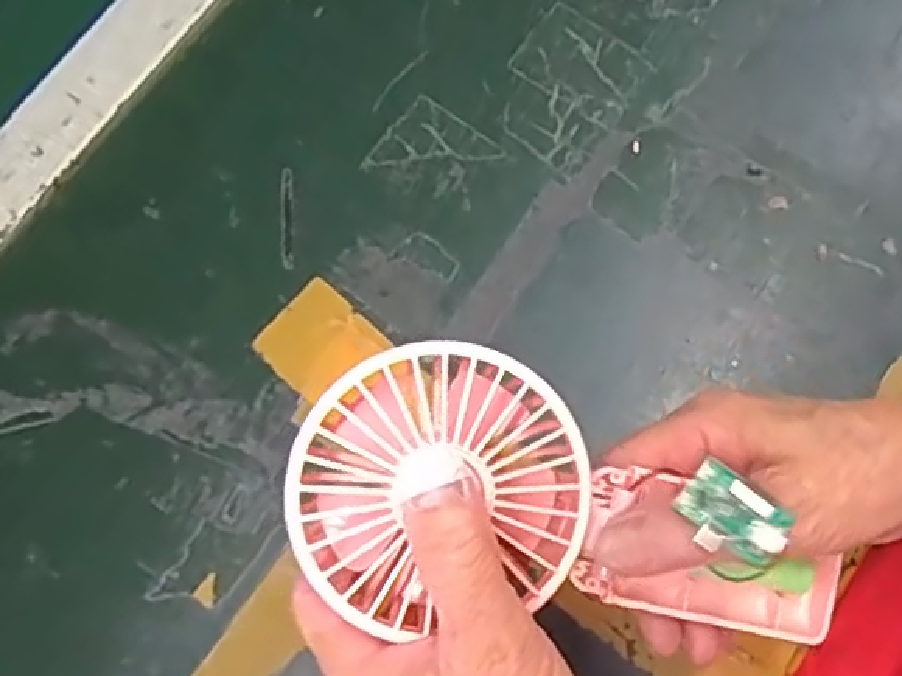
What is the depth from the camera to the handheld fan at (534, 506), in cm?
26.9
